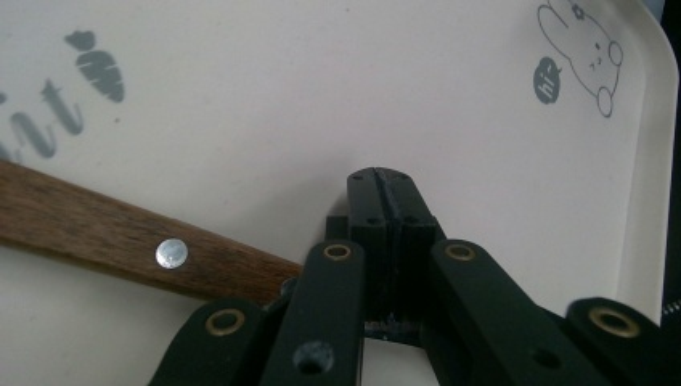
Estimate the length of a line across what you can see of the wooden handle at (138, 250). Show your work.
True size ≈ 1.5 cm
Opposite edges: (130, 275), (151, 212)
Size in the image = √((151 - 130)² + (275 - 212)²) = 66 px
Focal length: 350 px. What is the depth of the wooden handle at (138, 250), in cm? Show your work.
Distance = focal length × true size / size in the image = 350 × 1.5 / 66 = 8.0 cm
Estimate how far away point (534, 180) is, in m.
0.156
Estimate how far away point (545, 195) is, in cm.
15.6
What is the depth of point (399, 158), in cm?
12.5
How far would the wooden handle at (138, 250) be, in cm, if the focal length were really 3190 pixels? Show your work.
Distance = focal length × true size / size in the image = 3190 × 1.5 / 66 = 72.5 cm
